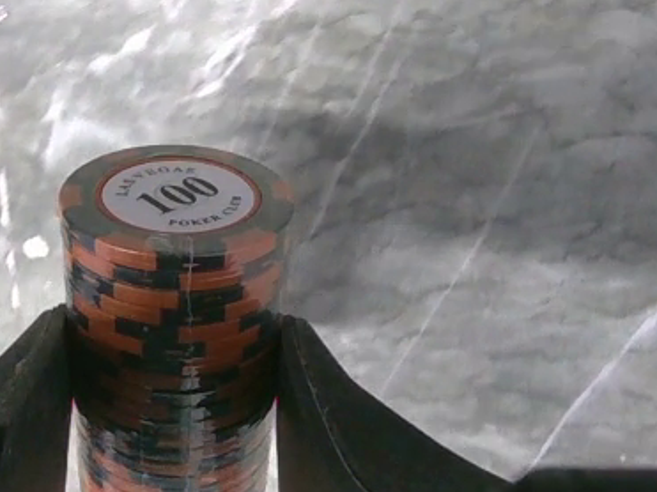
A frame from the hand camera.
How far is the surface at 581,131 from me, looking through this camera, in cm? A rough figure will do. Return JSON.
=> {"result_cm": 17}
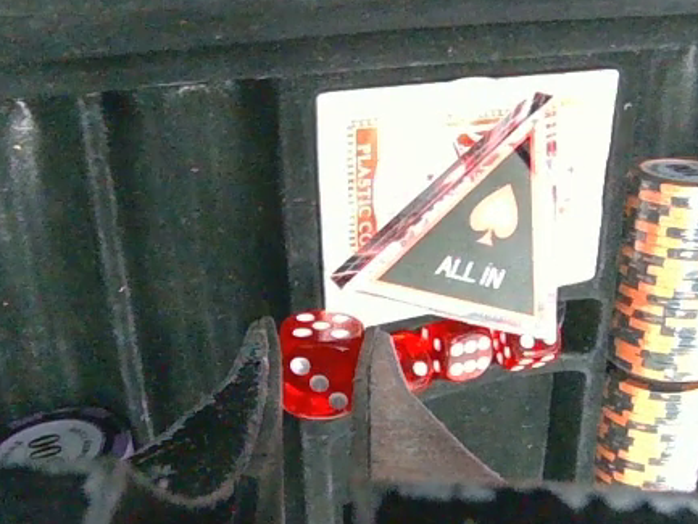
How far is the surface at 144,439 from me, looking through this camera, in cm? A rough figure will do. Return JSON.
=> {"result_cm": 18}
